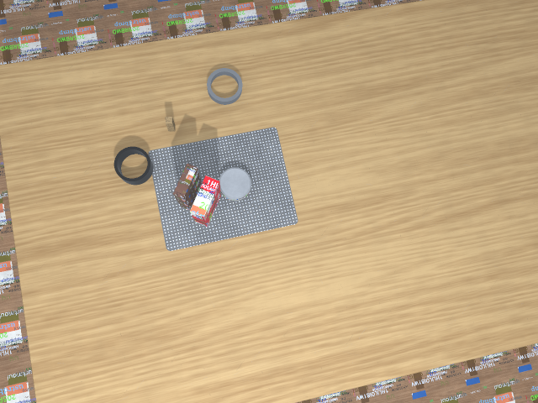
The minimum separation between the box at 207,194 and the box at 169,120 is 7.4 inches.
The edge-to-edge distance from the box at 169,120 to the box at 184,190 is 5.6 inches.
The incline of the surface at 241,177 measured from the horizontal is 1 degree.
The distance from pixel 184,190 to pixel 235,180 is 8.1 inches.
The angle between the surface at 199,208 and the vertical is 89 degrees.
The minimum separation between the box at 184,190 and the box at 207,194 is 1.0 inches.
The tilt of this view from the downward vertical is 10 degrees.
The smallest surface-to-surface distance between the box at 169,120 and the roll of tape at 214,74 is 4.8 inches.
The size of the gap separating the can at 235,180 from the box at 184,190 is 1.8 inches.
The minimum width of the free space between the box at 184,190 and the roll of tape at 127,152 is 4.1 inches.
